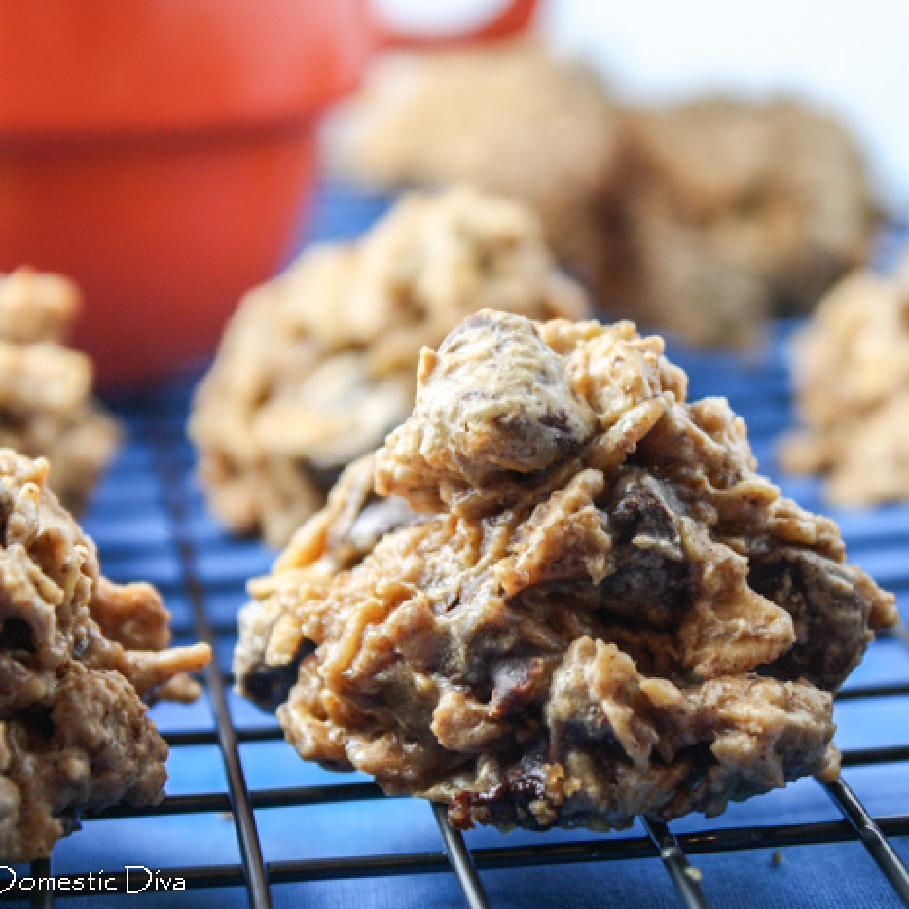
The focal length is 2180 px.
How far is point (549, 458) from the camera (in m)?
0.190
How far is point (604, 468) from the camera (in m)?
0.192
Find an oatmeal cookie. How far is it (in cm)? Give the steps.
Location: (563, 592)
Endpoints: (254, 581), (890, 610)
Span in pixels = sqrt((890 - 254)^2 + (610 - 581)^2) = 637 px
Real span ≈ 5.6 cm
Distance = focal length * real span / span in pixels = 2180 * 5.6 / 637 = 19.2 cm
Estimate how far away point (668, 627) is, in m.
0.194
